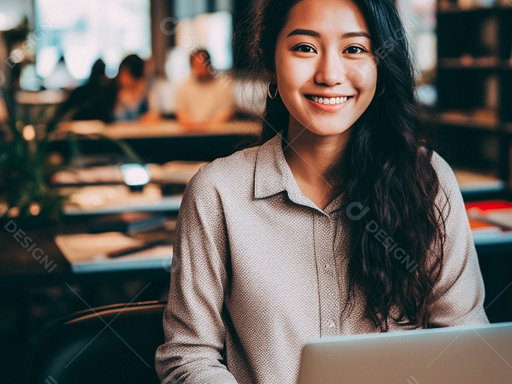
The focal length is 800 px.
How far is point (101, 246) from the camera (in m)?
2.584
